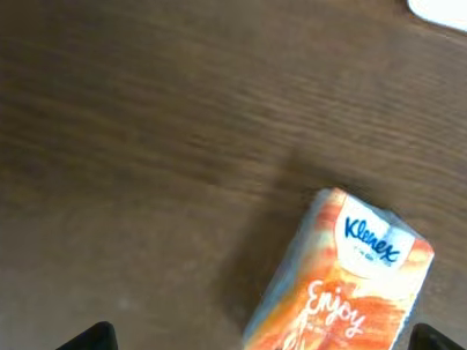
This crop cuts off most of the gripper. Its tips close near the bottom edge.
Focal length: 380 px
[request] For alignment with the soft orange-and-white tissue pack at <360, 250>, is a rightward move of the end effector required? Write 1 for yes and 0 for no.
[reply] 1
[request] With 4 inches more along my pointing direction, would I still be short of the soft orange-and-white tissue pack at <360, 250>? Write 1 for yes and 0 for no.
[reply] 0
